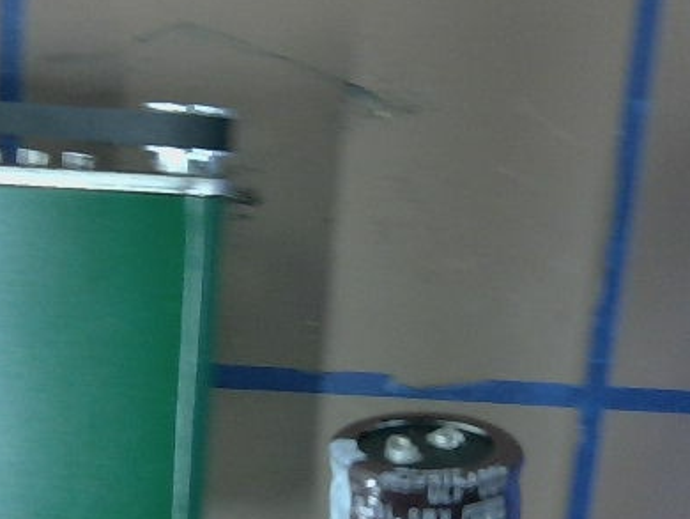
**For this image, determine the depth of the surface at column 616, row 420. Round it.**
33 cm

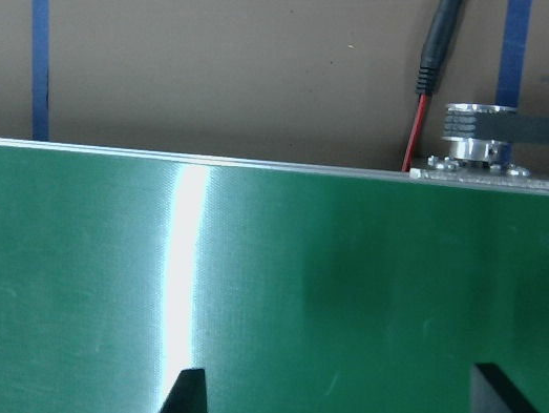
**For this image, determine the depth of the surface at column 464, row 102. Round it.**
22 cm

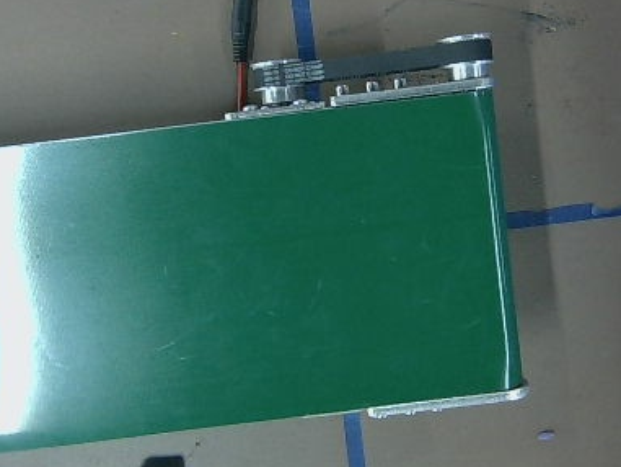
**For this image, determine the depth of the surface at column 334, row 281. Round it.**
38 cm

